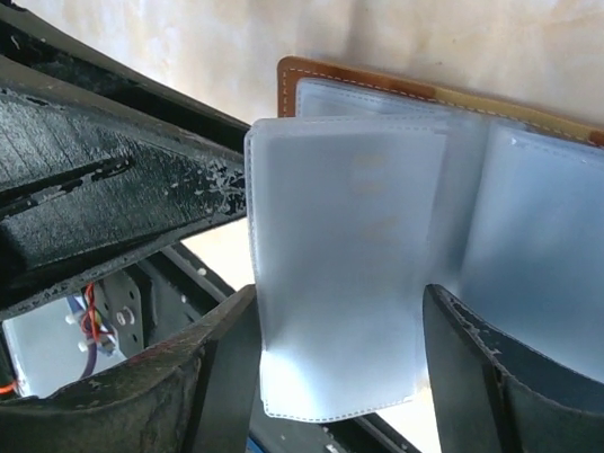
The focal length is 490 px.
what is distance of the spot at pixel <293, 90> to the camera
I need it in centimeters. approximately 17.5 centimeters
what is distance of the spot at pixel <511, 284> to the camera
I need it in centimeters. approximately 12.7 centimeters
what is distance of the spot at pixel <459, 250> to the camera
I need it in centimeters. approximately 13.7 centimeters
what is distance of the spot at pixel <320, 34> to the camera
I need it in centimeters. approximately 16.0 centimeters
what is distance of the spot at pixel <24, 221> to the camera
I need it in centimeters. approximately 12.6 centimeters
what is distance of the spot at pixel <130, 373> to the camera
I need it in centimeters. approximately 8.5 centimeters
